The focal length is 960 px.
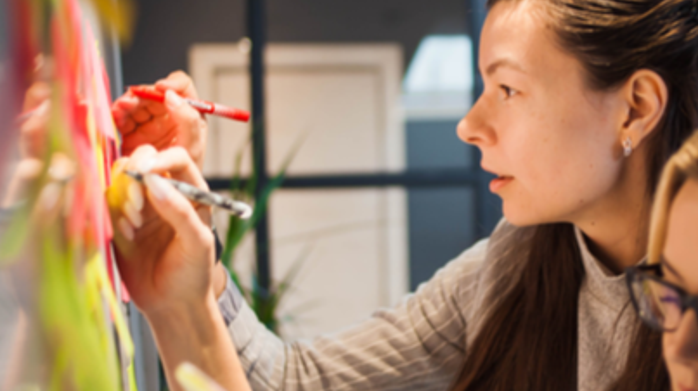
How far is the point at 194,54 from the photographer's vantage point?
2.90m

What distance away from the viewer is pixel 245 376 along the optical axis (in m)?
1.07

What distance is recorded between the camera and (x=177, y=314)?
0.94 m

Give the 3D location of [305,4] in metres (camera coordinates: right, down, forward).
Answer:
(-0.13, -0.58, 2.93)

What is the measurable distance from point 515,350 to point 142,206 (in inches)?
21.2

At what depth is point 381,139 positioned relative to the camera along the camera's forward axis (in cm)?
293

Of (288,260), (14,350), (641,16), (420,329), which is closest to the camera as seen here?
(14,350)

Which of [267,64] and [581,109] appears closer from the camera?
[581,109]

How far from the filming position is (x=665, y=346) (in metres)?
0.66

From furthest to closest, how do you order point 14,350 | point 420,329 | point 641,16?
1. point 420,329
2. point 641,16
3. point 14,350

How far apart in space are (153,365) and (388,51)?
1.84m

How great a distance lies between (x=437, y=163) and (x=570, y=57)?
6.01 feet

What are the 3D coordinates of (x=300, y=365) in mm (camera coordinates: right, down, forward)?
(-61, 221, 1258)

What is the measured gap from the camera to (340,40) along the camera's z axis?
2.95 meters

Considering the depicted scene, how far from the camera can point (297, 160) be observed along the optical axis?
9.56ft

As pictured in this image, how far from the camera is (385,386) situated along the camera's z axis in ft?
4.25

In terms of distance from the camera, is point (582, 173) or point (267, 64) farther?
point (267, 64)

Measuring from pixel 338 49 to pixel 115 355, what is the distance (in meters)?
2.24

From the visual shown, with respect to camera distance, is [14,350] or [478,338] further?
[478,338]

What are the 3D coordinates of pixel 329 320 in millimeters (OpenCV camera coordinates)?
(-53, 372, 2861)

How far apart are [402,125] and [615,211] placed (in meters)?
1.83

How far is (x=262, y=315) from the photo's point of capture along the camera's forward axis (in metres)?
2.42

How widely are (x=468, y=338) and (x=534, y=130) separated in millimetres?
332
